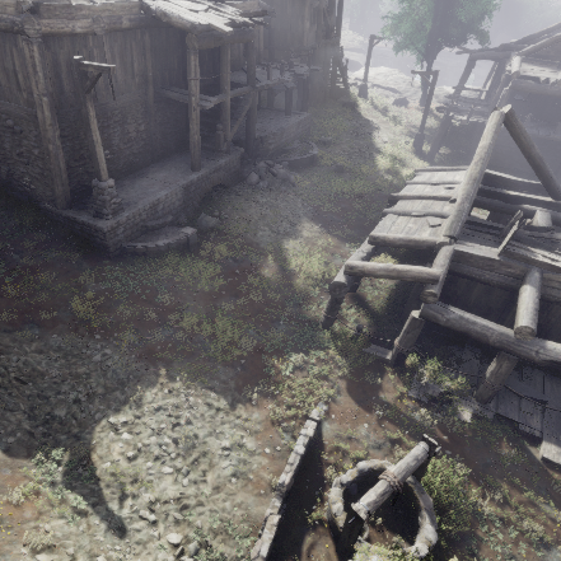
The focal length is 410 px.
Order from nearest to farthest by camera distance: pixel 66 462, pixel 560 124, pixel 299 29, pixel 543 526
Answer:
1. pixel 66 462
2. pixel 543 526
3. pixel 560 124
4. pixel 299 29

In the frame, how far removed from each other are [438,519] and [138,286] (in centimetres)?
983

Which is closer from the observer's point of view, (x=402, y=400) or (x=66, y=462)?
(x=66, y=462)

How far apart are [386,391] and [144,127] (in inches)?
528

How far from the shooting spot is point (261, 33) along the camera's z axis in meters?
22.2

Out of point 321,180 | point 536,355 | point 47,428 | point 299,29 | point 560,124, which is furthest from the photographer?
point 299,29

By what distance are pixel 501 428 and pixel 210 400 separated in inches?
295

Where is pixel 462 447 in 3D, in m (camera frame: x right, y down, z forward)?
(4.34, 4.04, 10.51)

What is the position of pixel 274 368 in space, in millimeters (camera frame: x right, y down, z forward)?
(-239, 2435, 11427)

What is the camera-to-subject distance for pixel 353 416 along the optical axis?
10.7 meters

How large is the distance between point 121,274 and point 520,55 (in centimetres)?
2574

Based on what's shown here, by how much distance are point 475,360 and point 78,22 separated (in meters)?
16.0

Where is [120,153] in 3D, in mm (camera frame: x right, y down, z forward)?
(-6367, -5032, 15385)

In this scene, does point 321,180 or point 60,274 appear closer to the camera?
point 60,274

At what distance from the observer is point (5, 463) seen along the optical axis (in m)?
7.25

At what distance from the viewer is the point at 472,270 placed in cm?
1247

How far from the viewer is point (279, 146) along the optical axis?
21753 millimetres

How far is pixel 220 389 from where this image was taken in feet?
34.6

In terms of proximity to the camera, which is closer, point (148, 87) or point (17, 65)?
point (17, 65)

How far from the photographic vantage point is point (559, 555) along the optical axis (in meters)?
8.82

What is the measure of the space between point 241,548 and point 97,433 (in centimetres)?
391

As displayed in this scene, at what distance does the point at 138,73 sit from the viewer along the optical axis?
1506 cm

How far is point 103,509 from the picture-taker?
7.52 m
